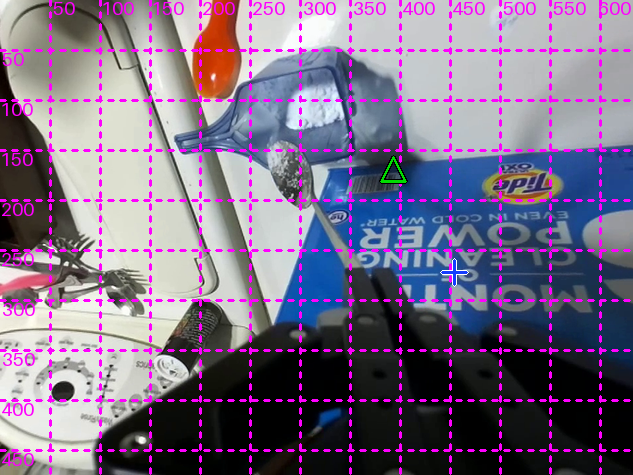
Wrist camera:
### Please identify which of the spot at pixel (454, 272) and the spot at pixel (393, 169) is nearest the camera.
the spot at pixel (454, 272)

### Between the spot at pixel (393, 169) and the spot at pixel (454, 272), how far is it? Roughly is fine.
~5 inches

